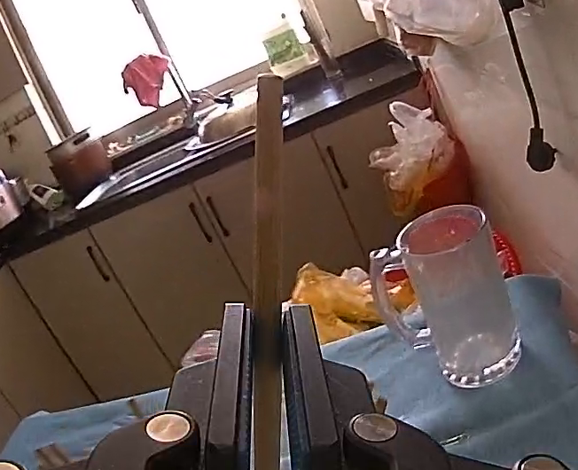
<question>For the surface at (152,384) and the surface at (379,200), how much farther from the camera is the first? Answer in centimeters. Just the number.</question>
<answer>30</answer>
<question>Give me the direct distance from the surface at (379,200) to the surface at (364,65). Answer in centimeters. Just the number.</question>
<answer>49</answer>
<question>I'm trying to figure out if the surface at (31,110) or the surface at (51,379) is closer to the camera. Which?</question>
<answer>surface at (51,379)</answer>
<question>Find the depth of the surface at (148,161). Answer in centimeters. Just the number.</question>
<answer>189</answer>
